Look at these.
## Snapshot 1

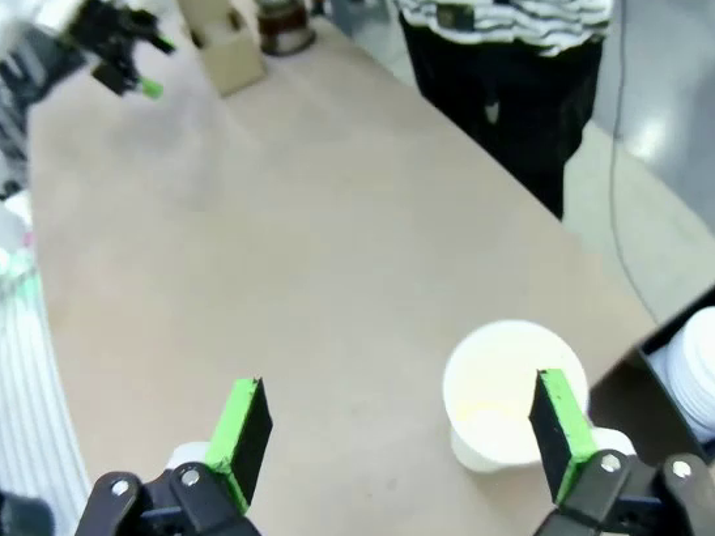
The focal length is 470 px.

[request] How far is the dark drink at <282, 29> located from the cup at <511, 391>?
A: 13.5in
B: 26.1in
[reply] B: 26.1in
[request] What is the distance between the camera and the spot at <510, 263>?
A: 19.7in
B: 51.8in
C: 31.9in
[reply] A: 19.7in
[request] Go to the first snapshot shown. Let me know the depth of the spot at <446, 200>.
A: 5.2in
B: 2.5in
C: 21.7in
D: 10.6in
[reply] C: 21.7in
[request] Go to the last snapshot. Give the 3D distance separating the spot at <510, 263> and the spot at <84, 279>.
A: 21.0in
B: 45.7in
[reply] A: 21.0in
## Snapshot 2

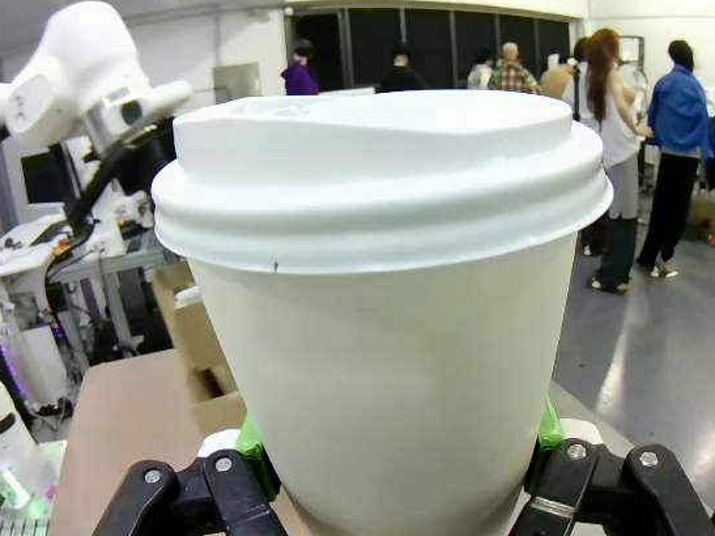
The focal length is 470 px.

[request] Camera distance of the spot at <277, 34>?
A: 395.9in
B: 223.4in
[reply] B: 223.4in
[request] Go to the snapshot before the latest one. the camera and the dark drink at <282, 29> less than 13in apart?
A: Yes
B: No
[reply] B: No
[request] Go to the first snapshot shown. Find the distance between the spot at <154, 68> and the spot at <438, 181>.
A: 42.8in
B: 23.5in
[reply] B: 23.5in
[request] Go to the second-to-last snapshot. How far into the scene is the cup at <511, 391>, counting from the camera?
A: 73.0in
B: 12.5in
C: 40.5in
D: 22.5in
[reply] B: 12.5in
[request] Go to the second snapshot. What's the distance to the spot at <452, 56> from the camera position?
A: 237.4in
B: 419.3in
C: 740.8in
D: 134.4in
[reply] A: 237.4in
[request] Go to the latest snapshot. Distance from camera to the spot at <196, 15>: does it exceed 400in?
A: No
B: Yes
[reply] A: No
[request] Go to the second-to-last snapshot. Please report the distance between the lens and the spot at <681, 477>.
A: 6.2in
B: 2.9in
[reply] B: 2.9in
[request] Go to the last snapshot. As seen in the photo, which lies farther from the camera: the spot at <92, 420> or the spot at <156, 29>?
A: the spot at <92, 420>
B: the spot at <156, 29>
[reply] B: the spot at <156, 29>
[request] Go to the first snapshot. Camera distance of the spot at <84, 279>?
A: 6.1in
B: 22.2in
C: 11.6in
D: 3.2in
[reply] B: 22.2in
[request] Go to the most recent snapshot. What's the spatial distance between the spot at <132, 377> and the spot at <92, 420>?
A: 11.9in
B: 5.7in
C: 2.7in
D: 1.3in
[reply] B: 5.7in
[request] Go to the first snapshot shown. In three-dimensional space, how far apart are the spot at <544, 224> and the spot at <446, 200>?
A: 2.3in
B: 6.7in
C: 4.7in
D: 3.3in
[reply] C: 4.7in
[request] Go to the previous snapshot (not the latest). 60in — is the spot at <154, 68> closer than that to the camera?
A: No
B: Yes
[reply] B: Yes
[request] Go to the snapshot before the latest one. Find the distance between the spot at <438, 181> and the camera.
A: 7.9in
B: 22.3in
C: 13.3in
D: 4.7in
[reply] B: 22.3in
